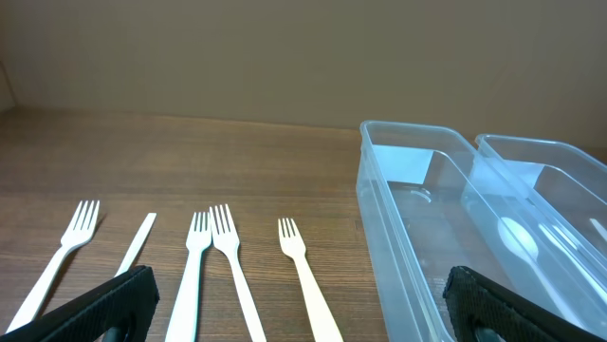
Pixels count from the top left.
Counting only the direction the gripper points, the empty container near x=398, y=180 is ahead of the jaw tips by 33 cm.
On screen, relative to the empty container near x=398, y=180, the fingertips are lower.
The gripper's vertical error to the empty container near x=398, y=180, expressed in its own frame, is 14 cm down.
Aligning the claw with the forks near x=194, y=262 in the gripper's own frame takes 11 cm to the left and 15 cm down.
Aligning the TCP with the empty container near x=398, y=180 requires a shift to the right.
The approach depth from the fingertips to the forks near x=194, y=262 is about 17 cm.
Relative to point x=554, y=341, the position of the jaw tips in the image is higher.
